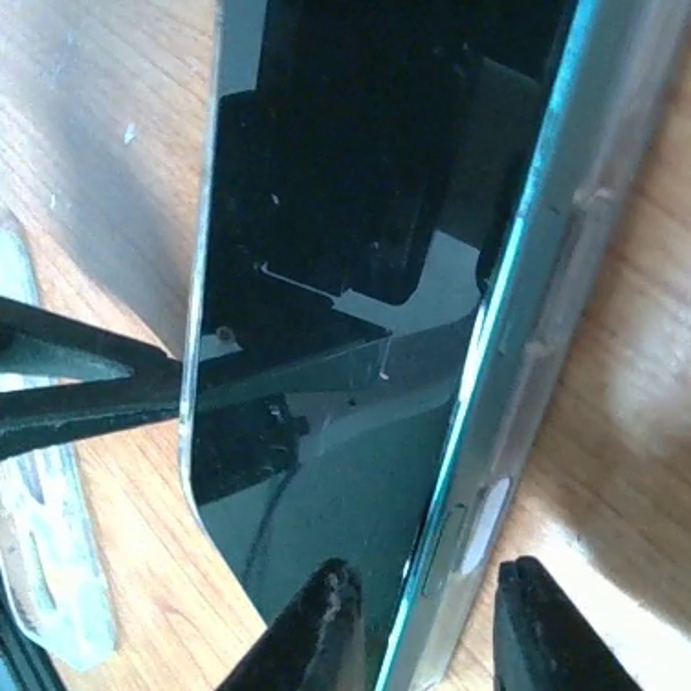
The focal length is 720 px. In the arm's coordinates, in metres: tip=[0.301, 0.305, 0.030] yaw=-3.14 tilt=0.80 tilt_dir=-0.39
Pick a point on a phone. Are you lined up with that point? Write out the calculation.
Phone: at (440, 76)
Going straight down, the gripper lands at: (512, 536)
Error right in the picture ≈ -0.001 m
Error up in the picture ≈ 0.064 m
Picture right, in the arm's axes = (cos(yaw), sin(yaw)) = (cos(-3.14), sin(-3.14)) = (-1.000, -0.002)
Picture up, in the arm's axes = (-sin(yaw), cos(yaw)) = (0.002, -1.000)
Move = error right × picture right + error up × picture up = -0.001 × (-1.000, -0.002) + 0.064 × (0.002, -1.000) = (0.001, -0.064) m
Target = tip + move = (0.301, 0.305) + (0.001, -0.064) = (0.302, 0.241) m
Length of the move = √(0.001² + (-0.064)²) = 0.064 m
Lined up (within 0.02 m)? 0.064 ≥ 0.02, so no
